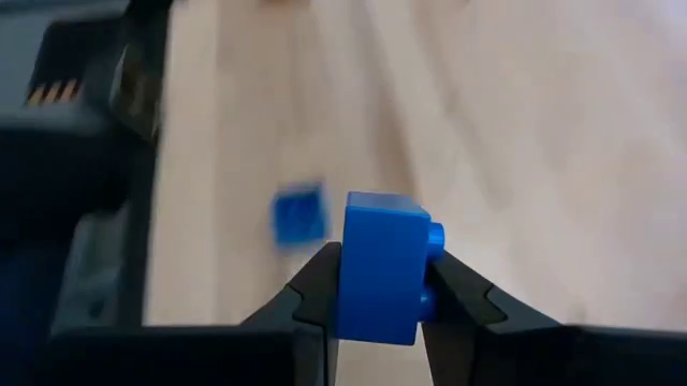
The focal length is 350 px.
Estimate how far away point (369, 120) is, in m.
0.265
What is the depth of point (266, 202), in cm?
24.4
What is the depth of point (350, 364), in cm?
19.8
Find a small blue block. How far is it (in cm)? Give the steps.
Pixel: (298, 210)
Opposite edges: (293, 187), (303, 243)
Size in pixels = sqrt((303 - 293)**2 + (243 - 187)**2) = 57 px
Physical size ~ 3.7 cm
Depth = focal length * physical size / size in pixels = 350 * 3.7 / 57 = 22.7 cm
